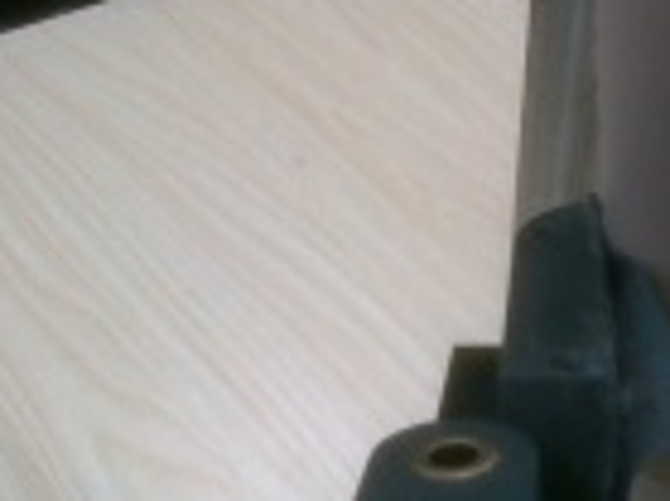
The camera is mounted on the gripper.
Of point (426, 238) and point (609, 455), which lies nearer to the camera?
point (609, 455)
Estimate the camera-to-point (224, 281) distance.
479 mm
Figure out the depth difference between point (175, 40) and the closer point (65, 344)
150 mm
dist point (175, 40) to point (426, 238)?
205 mm
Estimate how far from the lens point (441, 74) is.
583 mm
